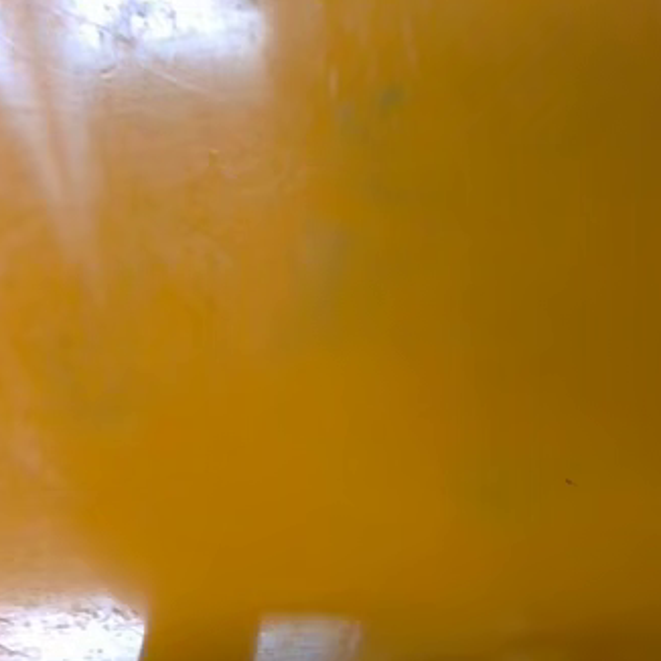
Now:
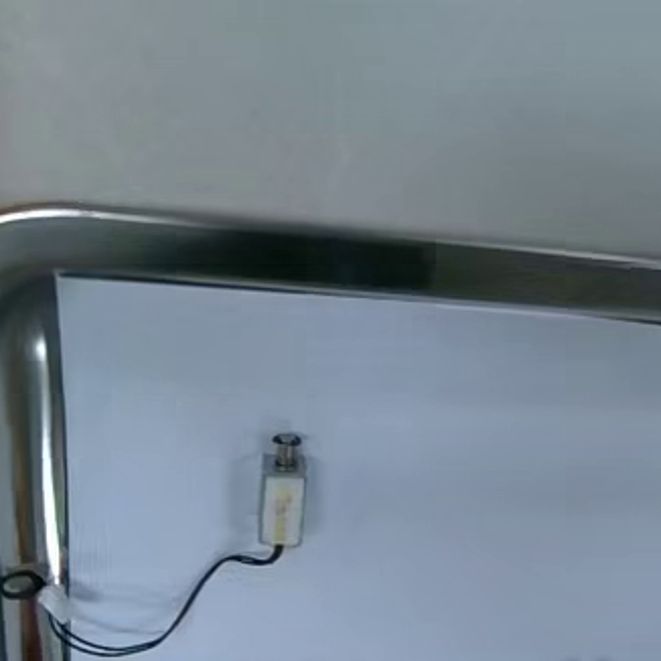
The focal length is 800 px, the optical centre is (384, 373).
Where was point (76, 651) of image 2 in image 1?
out of view
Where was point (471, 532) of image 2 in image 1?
out of view
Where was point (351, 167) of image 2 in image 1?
out of view
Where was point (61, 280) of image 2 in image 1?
out of view
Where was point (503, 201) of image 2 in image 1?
out of view
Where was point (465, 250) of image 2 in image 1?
out of view
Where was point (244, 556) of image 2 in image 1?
out of view
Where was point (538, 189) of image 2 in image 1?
out of view
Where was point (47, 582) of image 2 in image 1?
out of view
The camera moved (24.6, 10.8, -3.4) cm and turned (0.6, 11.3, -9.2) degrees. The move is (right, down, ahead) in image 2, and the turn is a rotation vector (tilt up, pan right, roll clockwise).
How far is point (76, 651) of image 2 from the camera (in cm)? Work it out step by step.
In image 1: out of view, so can't triangulate
Depth by eye ≈ 21.0 cm
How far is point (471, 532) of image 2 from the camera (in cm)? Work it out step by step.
In image 1: out of view, so can't triangulate
Depth by eye ≈ 21.5 cm
